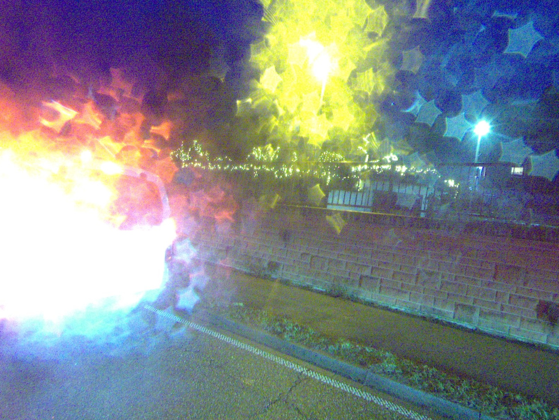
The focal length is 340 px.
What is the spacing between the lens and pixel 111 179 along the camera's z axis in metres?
3.62

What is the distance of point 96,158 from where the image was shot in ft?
11.4

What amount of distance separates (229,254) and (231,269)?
0.37m

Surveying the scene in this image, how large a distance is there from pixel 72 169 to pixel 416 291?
556cm

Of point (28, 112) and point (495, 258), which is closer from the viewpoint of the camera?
point (28, 112)

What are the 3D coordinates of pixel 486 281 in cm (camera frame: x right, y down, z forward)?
(341, 114, 559)

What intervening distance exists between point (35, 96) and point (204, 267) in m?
6.22

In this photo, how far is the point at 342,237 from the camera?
23.1 feet

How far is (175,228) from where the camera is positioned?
416cm

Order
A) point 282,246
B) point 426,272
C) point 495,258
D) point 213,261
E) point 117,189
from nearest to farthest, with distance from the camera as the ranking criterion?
1. point 117,189
2. point 495,258
3. point 426,272
4. point 282,246
5. point 213,261

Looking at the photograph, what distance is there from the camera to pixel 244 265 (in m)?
8.31

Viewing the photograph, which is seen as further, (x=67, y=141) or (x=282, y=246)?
(x=282, y=246)

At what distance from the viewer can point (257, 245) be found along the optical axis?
8.17 meters

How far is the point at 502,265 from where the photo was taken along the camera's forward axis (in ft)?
18.0

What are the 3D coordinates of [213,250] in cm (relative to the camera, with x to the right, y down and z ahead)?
(-171, 101, 897)

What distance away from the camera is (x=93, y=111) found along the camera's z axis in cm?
338

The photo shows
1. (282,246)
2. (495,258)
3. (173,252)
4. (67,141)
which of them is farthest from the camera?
(282,246)

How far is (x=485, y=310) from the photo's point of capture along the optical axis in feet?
18.2

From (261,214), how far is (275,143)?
44.6 ft

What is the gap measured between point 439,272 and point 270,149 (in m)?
16.1

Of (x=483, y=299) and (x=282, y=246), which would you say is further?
(x=282, y=246)

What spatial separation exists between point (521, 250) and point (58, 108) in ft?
21.0

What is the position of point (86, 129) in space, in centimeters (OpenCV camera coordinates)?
(-186, -74, 337)
